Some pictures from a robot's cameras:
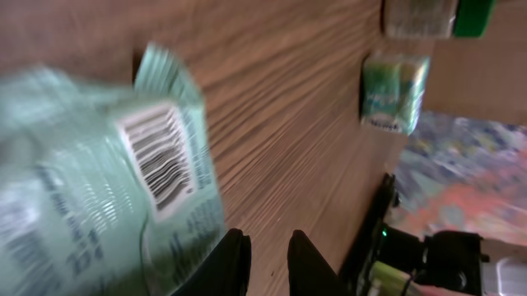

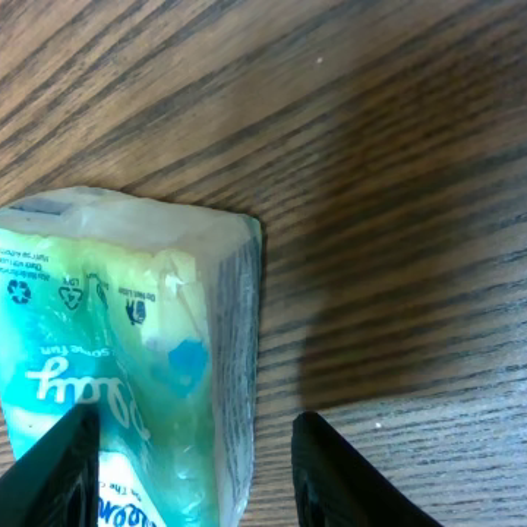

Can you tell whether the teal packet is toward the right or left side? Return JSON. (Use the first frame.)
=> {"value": "right"}
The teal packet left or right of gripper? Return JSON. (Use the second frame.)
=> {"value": "left"}
